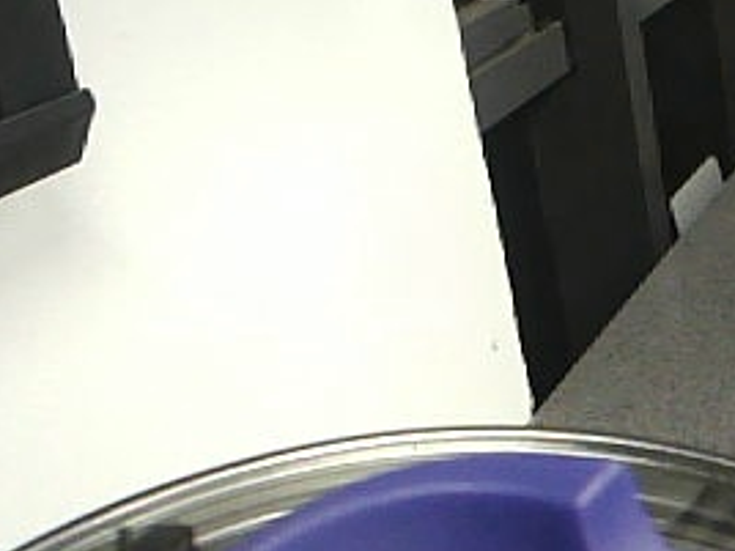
Answer this for the image: the spot at (47, 275) closer to the camera than the spot at (215, 204)?
yes
For this image, is the camera closer to the spot at (100, 324) or not, when compared with the spot at (86, 527)?
no
So which is further, the spot at (15, 426) or the spot at (4, 64)?
the spot at (15, 426)
How far from the spot at (86, 527) is the spot at (47, 275)?
13.3 inches
Guess how far the spot at (113, 53) is from the lens.
21.8 inches
